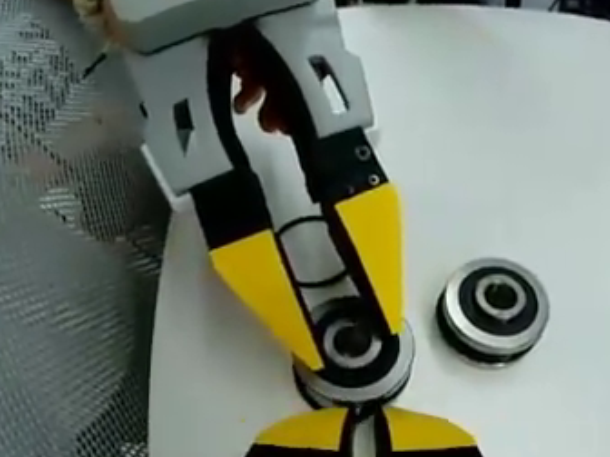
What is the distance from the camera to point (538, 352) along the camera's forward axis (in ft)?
0.41

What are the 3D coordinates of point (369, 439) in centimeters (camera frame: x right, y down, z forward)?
(2.0, 7.3, 11.7)

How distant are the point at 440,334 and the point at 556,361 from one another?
1.97 inches

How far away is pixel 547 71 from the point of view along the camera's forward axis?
301 millimetres

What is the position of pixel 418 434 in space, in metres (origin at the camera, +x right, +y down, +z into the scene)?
(0.027, 0.054, 0.086)

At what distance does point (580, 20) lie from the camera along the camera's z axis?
45.7 centimetres

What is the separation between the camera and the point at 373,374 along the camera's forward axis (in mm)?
116

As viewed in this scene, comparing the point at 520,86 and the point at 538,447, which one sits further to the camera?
the point at 520,86

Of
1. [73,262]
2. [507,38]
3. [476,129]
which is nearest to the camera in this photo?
[73,262]

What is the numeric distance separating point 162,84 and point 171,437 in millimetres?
130

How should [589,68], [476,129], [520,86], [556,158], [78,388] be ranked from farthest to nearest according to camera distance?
[589,68] > [520,86] > [476,129] > [556,158] > [78,388]

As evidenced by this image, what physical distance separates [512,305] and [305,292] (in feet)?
0.28

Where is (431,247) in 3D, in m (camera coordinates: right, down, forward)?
(0.058, 0.009, 0.171)

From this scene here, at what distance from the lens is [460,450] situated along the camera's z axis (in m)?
0.07

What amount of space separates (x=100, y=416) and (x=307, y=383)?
0.312ft

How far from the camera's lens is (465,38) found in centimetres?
36.8

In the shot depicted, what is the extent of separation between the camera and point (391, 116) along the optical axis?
255 mm

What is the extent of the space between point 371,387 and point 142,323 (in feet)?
0.41

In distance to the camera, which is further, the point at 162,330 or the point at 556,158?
the point at 556,158

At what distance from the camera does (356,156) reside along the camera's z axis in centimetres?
12.2

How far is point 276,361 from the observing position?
0.14 m

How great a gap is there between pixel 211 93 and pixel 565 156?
0.22 m

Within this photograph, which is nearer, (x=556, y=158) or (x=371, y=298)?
(x=371, y=298)
